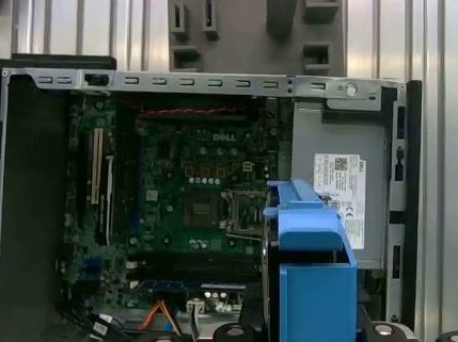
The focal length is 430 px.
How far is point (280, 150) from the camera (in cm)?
49.1
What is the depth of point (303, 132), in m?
0.350
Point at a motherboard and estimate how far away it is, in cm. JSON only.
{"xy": [168, 175], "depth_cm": 48.7}
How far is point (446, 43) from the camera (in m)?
0.516
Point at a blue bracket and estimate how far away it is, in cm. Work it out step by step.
Location: (317, 292)
Edge pixels: (279, 275), (356, 268)
Apparent size = √((356 - 279)² + (275 - 268)²) = 77 px
Real size ≈ 2.1 cm
Depth = focal length × real size / apparent size = 430 × 2.1 / 77 = 11.7 cm
